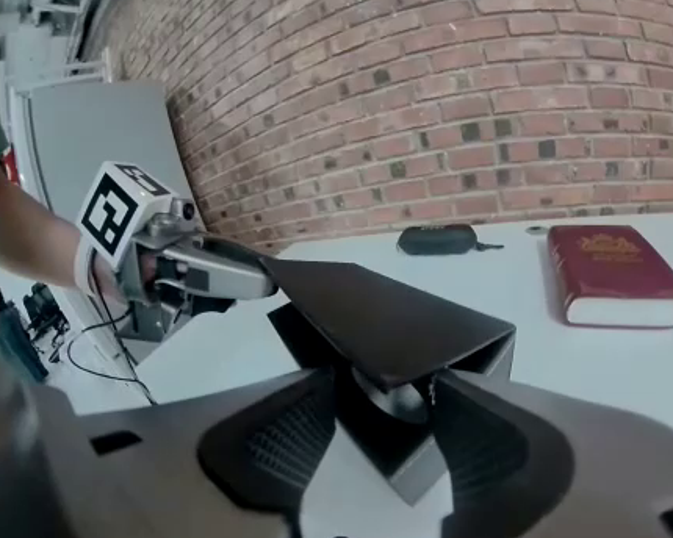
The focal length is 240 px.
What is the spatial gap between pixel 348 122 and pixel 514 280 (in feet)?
1.770

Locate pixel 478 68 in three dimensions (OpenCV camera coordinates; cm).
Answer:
(29.1, -44.6, 35.2)

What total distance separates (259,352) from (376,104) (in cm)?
59.0

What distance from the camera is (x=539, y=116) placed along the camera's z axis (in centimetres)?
33.8

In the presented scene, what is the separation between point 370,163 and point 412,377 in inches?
23.42

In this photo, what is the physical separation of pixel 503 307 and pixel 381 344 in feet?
0.843

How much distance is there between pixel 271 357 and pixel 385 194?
0.483m

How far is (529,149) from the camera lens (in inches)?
15.12

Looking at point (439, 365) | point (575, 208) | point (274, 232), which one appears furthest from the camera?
point (274, 232)

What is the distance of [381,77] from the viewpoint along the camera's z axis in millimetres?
459

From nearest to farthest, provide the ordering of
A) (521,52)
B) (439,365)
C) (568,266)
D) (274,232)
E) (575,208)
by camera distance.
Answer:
(439,365), (568,266), (521,52), (575,208), (274,232)

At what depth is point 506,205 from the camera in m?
0.473

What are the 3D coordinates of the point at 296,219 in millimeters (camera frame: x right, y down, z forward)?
(-136, -164, 788)

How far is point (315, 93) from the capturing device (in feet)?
1.794

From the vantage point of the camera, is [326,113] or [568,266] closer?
[568,266]

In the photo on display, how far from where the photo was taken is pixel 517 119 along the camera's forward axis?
36.7cm

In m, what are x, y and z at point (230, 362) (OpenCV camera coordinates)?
(-0.167, 0.144, 0.355)

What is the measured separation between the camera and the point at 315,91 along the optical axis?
54.5cm

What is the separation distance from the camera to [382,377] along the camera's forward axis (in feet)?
0.303

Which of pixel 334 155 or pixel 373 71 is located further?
pixel 334 155

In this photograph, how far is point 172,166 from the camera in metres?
0.791

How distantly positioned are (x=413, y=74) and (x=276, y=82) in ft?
1.301

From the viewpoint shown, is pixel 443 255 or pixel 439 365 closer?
pixel 439 365
